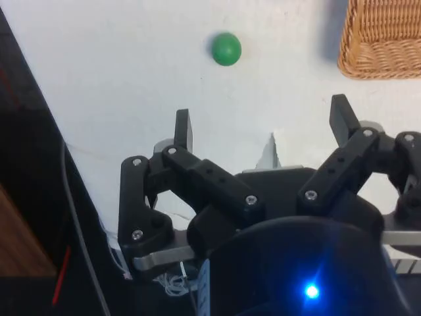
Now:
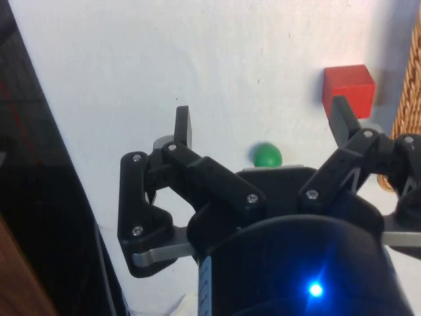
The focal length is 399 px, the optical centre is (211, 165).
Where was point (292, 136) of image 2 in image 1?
[252, 24]
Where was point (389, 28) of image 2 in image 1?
out of view
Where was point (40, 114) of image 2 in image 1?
[16, 53]
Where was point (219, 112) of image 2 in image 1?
out of view
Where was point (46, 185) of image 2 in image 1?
[27, 129]
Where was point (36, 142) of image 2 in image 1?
[14, 83]
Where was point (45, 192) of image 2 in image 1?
[27, 135]
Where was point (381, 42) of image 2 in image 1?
out of view
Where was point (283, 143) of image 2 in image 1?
[243, 33]
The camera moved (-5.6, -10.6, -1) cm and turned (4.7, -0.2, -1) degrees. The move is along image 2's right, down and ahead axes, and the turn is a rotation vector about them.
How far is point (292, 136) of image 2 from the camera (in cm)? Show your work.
Same point in image 1: (252, 24)
Lens distortion: small
Corrected for the turn = (252, 24) rotated by (-4.7, 0.2, 1) degrees = (254, 61)
Shift in y = 61 - 136 = -75 px
Pixels from centre = 61 - 165 = -104 px
Depth = (focal length · move down - pixels from centre · move ahead) / shift = (399 · (-10.6) - (-104) · (-1)) / (-75) = (-4229.4 - 104) / (-75) = -4333.4 / (-75) = 57.8 cm
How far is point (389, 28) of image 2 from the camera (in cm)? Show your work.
Same point in image 1: out of view, so can't triangulate
Depth ≈ 47.5 cm
